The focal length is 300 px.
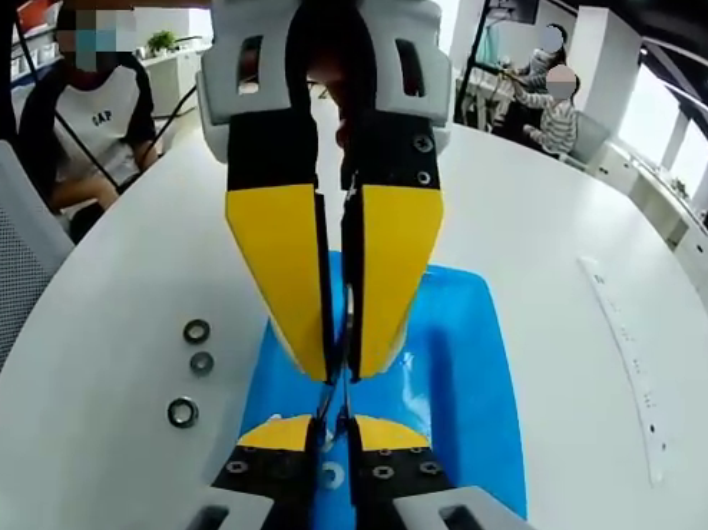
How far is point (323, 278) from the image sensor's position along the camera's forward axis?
67 millimetres

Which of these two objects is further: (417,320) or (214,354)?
(417,320)

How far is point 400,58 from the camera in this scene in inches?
3.09

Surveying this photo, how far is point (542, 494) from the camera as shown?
124mm

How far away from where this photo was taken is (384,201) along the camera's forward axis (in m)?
0.069

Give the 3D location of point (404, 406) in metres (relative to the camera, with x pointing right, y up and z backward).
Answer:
(0.031, -0.083, -0.164)

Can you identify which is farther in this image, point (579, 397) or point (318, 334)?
point (579, 397)

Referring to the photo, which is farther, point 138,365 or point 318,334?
point 138,365

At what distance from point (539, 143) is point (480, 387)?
218.8cm

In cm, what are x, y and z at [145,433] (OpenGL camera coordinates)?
(-11.8, -9.5, -12.2)

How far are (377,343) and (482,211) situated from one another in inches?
12.93

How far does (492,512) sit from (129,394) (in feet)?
0.635

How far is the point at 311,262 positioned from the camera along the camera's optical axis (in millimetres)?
65

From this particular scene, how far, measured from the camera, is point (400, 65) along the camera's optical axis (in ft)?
0.252

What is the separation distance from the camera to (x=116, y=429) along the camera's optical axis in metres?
0.118

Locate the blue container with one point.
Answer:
(463, 361)

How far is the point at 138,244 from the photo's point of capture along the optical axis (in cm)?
22.6

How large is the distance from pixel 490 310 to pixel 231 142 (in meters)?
0.154
